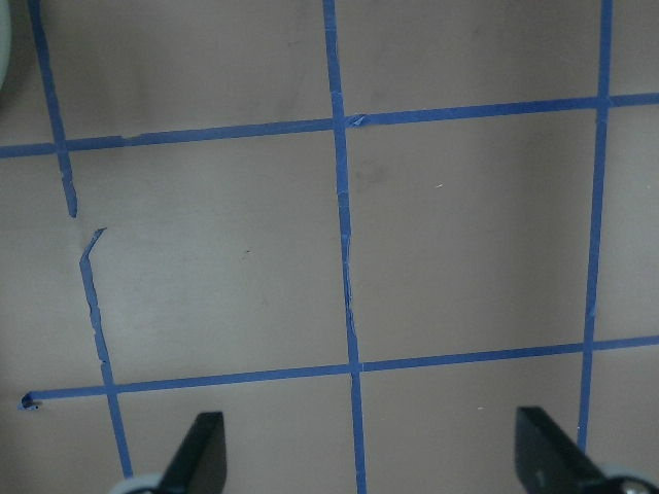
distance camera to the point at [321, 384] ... 0.491 metres
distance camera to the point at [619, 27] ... 0.411 metres
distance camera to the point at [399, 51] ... 0.410 metres
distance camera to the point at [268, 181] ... 0.435 metres
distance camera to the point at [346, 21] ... 0.403 metres
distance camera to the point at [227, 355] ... 0.479 metres
